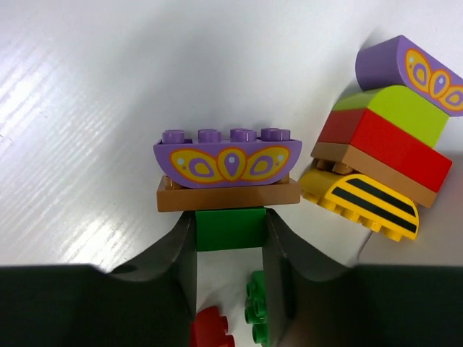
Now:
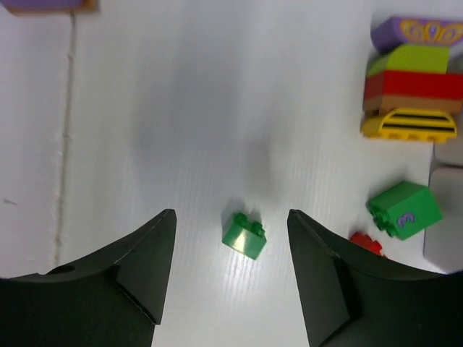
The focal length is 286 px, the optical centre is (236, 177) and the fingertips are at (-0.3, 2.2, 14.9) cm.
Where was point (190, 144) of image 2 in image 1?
out of view
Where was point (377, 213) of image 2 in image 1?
[254, 296]
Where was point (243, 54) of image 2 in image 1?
out of view
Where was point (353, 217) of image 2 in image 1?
[225, 282]
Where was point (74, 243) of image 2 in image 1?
out of view
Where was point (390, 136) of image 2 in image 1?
[336, 208]
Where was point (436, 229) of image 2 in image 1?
out of view
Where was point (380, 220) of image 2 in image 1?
[253, 307]
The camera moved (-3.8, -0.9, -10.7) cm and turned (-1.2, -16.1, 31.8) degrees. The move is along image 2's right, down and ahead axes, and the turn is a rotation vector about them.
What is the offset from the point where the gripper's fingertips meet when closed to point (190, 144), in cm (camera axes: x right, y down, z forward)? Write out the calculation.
Same point in image 1: out of view, so can't triangulate
Depth: about 24.4 cm
Right of the camera = (x - centre x) * depth / focal length = (190 - 236) * 24.4 / 286 = -3.9 cm
Down from the camera = (y - centre y) * depth / focal length = (144 - 177) * 24.4 / 286 = -2.8 cm
From the fingertips = (right, down, depth) - fingertips = (-3.9, -2.8, 24.4) - (-0.3, 2.2, 14.9) = (-3.6, -5.0, 9.5) cm
Would the fingertips close on that exact spot? no
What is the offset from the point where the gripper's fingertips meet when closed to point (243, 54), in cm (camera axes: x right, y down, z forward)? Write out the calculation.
Same point in image 1: out of view, so can't triangulate
Depth: about 23.7 cm
Right of the camera = (x - centre x) * depth / focal length = (243 - 236) * 23.7 / 286 = 0.6 cm
Down from the camera = (y - centre y) * depth / focal length = (54 - 177) * 23.7 / 286 = -10.2 cm
From the fingertips = (right, down, depth) - fingertips = (0.6, -10.2, 23.7) - (-0.3, 2.2, 14.9) = (0.9, -12.4, 8.8) cm
Would the fingertips close on that exact spot? no
